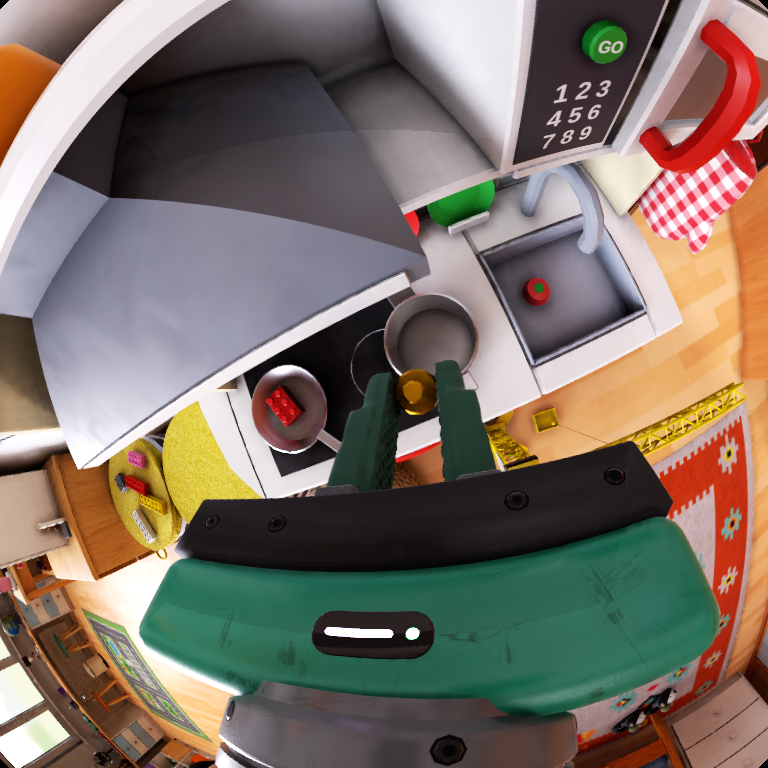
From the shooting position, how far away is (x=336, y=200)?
111mm

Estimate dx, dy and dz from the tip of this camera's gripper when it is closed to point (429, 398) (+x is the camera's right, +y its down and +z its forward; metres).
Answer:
(0.005, 0.006, -0.009)

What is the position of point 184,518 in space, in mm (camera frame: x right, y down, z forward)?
(-475, 320, 623)

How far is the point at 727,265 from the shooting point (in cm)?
69.1

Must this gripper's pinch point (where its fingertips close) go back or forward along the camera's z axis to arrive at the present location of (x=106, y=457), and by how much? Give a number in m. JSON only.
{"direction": "forward", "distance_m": 0.027}

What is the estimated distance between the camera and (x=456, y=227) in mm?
380

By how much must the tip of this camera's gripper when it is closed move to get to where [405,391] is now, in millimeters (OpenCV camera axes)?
(-7, 3, -19)

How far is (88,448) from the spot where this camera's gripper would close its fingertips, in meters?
0.235

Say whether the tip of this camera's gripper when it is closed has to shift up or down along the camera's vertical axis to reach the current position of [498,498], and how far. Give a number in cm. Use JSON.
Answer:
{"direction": "down", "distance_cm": 2.1}

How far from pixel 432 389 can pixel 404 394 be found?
1.6 centimetres

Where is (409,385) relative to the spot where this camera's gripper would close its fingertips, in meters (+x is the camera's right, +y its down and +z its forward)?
(-0.005, 0.000, -0.019)

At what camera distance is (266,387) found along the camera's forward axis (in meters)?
0.442

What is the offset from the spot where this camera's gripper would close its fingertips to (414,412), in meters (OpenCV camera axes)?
(-0.002, 0.012, -0.008)

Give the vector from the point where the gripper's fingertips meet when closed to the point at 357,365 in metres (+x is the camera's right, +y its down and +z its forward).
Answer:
(-0.050, -0.025, 0.271)

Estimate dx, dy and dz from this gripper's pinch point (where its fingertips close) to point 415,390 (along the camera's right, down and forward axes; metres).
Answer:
(-0.003, 0.002, -0.020)

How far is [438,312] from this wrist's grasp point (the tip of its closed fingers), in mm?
267

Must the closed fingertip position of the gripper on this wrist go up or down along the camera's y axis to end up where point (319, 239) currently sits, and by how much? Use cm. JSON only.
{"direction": "up", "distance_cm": 5.4}

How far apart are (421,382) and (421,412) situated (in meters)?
0.014

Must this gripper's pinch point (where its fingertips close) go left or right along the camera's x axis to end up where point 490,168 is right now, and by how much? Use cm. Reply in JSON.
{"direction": "right", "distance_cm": 4.1}
